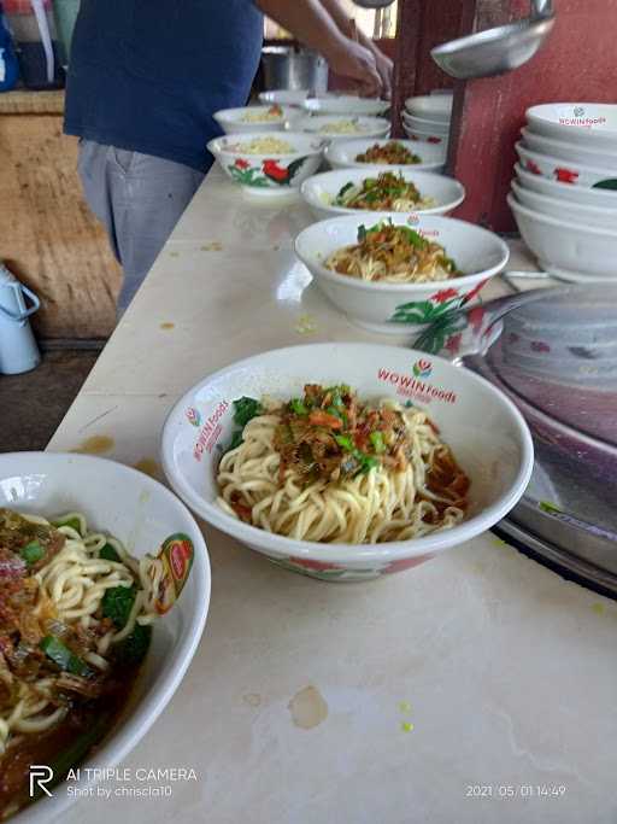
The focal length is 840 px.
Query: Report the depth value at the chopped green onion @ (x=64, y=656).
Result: Approx. 14.6 inches.
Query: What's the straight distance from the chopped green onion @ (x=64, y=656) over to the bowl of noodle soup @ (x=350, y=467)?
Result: Approx. 6.5 inches.
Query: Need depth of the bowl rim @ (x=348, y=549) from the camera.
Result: Approx. 14.1 inches.
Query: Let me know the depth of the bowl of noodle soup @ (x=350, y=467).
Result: Approx. 17.1 inches.
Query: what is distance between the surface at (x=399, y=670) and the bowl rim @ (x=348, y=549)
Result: Approx. 2.7 inches.
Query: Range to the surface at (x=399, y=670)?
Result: Approx. 15.1 inches.
